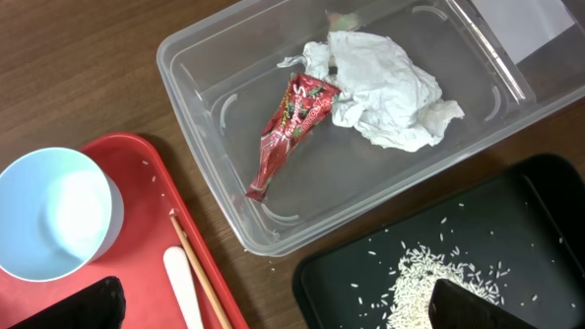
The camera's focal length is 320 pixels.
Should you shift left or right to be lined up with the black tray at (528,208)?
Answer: Right.
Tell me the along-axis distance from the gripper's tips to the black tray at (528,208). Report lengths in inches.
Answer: 7.9in.
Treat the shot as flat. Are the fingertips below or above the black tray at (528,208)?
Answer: Below.
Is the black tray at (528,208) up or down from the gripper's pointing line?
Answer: Down.
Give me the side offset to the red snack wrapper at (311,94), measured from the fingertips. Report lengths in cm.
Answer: 3.3cm to the right.
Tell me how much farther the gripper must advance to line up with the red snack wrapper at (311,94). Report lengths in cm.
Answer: 25.0cm.
